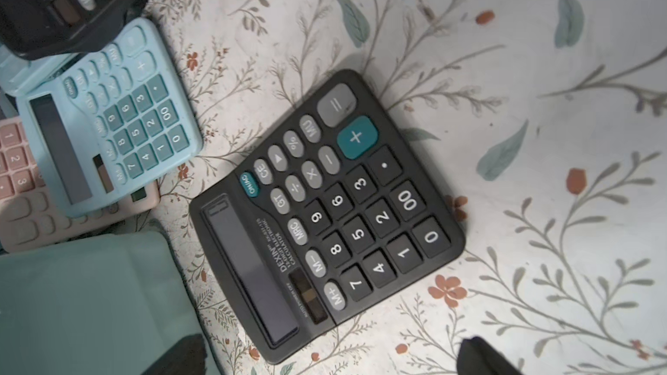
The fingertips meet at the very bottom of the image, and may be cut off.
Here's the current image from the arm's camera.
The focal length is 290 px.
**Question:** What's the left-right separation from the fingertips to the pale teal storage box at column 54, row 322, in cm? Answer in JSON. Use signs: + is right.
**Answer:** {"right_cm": -18.9}

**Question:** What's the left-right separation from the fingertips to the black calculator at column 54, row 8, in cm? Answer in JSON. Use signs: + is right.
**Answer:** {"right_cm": -22.3}

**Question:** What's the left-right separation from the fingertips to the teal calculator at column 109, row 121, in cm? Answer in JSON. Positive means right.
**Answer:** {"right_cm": -20.2}

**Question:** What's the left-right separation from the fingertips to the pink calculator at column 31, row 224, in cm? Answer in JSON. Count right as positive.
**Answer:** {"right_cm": -28.8}

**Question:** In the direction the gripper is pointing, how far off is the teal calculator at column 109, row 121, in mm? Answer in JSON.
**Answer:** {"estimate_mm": 191}

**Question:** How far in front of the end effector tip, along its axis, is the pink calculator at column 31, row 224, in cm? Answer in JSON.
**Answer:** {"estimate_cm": 16.5}

